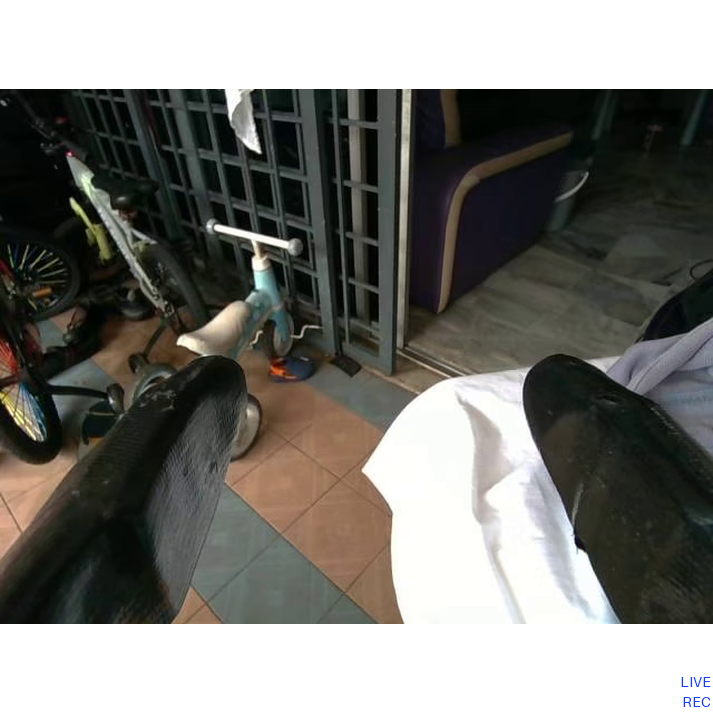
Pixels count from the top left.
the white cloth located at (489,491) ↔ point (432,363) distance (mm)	976
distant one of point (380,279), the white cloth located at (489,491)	point (380,279)
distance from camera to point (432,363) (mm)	1274
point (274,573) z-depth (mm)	907
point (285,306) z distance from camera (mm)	1300
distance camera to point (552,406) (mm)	89
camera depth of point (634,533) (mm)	68
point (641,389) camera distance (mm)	252
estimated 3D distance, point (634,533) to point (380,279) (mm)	1080
